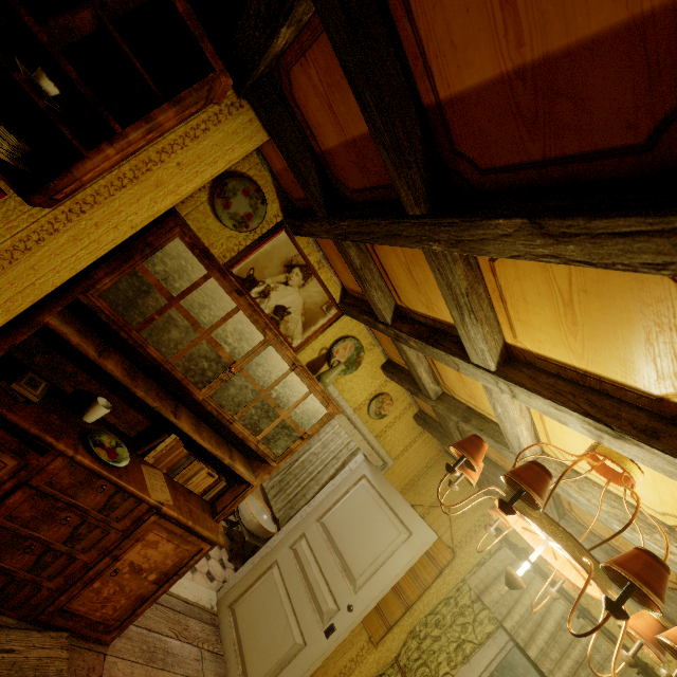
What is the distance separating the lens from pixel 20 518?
1804mm

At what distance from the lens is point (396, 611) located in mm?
3305

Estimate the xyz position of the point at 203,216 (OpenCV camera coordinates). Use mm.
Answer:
(-920, -833, 2309)

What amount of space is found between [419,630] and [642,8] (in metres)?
4.03

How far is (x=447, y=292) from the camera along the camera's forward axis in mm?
1444

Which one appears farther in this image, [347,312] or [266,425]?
[347,312]

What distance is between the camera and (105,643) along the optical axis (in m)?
2.26

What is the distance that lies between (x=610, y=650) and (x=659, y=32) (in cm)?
353

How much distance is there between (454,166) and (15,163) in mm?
1699

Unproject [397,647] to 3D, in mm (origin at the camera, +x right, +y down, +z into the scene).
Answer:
(542, 2856, 3125)

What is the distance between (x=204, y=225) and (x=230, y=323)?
759 millimetres

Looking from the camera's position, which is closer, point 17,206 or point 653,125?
point 653,125

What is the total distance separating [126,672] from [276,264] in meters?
2.96

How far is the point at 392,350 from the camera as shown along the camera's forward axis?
3.12m

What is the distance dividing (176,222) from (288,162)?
0.69 meters

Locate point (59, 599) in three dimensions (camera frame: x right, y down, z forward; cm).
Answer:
(-166, 155, 202)

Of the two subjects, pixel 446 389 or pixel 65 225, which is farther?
pixel 446 389

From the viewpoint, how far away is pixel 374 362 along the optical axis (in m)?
3.36

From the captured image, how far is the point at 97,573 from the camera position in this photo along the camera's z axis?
6.86ft

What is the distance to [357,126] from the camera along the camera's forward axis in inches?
53.3

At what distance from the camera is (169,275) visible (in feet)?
6.24

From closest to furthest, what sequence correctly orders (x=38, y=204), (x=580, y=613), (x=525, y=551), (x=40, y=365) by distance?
(x=38, y=204), (x=40, y=365), (x=580, y=613), (x=525, y=551)

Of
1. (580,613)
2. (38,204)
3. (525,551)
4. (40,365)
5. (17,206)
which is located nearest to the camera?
(38,204)
